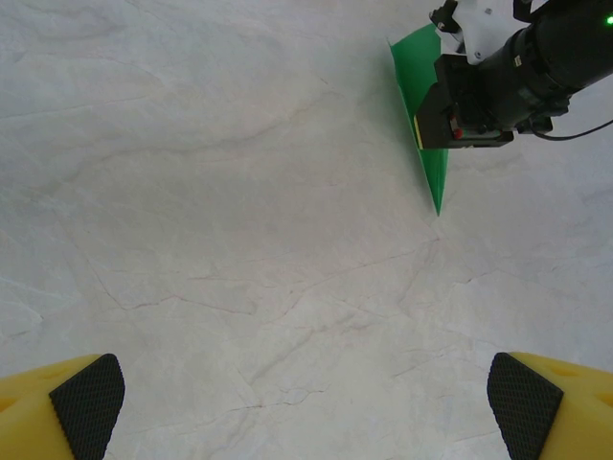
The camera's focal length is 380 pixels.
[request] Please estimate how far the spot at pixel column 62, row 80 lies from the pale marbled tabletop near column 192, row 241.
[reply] approximately 159 millimetres
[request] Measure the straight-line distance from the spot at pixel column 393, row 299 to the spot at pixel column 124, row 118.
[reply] approximately 276 millimetres
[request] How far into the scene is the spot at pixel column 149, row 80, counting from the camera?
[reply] approximately 314 millimetres
